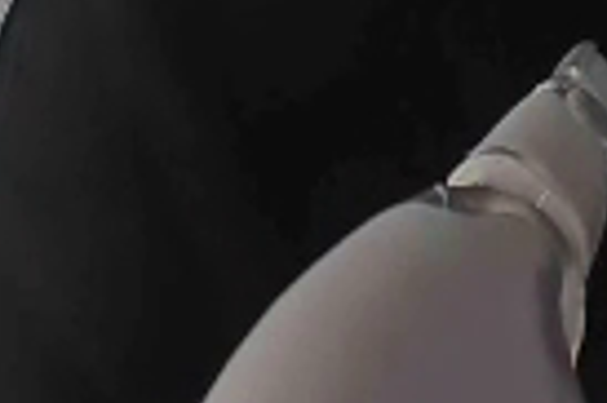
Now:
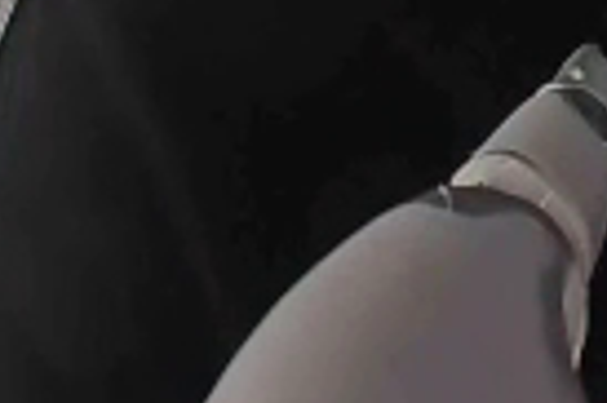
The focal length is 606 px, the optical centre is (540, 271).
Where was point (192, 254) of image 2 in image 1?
[202, 220]
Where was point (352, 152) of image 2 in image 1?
[362, 120]
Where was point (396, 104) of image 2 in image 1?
[406, 73]
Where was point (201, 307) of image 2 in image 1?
[210, 273]
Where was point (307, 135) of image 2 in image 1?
[318, 103]
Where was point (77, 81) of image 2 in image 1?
[86, 51]
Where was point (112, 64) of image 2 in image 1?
[122, 33]
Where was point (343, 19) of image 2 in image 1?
out of view
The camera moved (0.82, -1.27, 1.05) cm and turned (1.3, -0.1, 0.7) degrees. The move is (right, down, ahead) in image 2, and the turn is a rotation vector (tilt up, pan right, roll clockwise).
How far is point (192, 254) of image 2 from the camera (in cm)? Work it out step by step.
In image 1: (202, 220)
Lens distortion: too large to triangulate
Depth by eye: about 65.7 cm
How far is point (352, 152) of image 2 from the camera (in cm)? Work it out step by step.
In image 1: (362, 120)
Lens distortion: too large to triangulate
Depth by eye: about 64.9 cm
